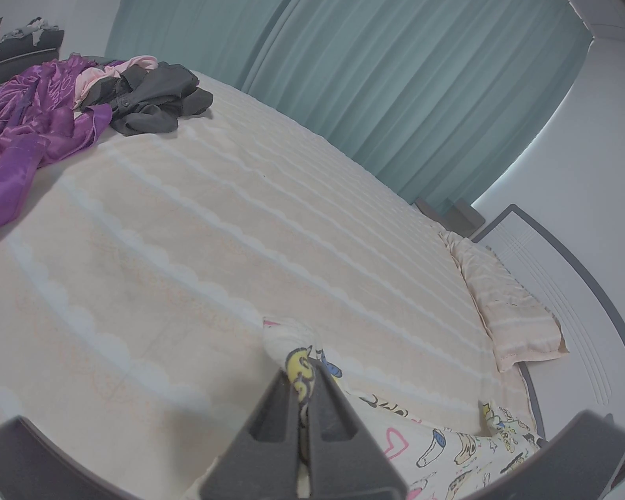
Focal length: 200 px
Prompt: need distance the point at (373, 192) to the point at (458, 96)
Measure in mm.
Response: 1028

Prompt: For the point at (199, 414) and the point at (345, 139), which is farther from the camera?
Response: point at (345, 139)

Prompt: I need the actual distance from the point at (128, 358) to the point at (199, 414), not the on-screen one. Measure in mm.
Response: 55

